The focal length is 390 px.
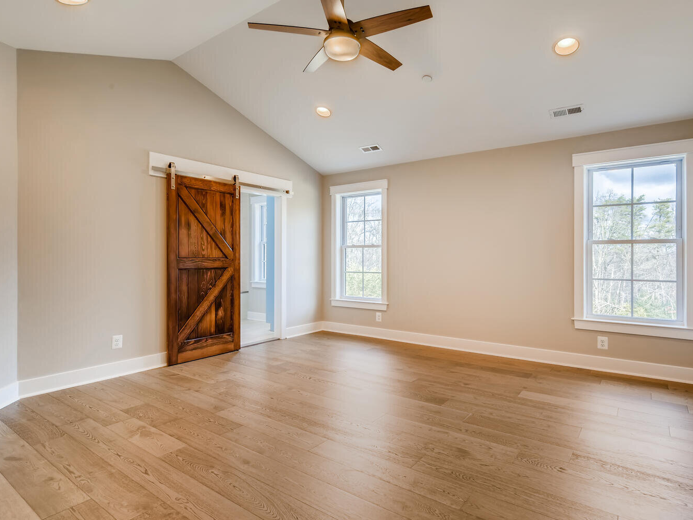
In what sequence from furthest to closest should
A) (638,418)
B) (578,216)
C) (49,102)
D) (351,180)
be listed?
(351,180)
(578,216)
(49,102)
(638,418)

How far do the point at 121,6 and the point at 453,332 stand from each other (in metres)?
4.59

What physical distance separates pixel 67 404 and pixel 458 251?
4.22 meters

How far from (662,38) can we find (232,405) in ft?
14.0

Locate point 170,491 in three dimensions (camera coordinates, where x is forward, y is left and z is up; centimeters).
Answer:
(198, 87, -115)

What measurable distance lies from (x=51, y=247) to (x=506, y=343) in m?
4.69

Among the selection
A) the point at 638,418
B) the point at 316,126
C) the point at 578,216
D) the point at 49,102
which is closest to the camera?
the point at 638,418

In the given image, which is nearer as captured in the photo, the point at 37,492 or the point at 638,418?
the point at 37,492

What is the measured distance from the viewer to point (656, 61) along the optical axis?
9.93 feet

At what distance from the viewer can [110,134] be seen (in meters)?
3.87

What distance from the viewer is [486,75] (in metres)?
3.55

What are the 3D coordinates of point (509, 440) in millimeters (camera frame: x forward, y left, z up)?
(2472, -1043, -1149)

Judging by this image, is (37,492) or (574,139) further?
(574,139)

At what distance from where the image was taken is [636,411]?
2.91 m

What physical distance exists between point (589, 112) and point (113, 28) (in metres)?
4.26

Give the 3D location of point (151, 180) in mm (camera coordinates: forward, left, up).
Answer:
(4181, 2045, 831)

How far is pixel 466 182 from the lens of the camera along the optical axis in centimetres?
488

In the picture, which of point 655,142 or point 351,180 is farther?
point 351,180

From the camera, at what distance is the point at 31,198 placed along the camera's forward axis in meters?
3.37

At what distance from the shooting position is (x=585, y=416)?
2838mm

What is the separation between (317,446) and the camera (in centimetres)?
242

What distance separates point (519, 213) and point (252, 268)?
195 inches

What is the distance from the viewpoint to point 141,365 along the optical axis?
4097 mm
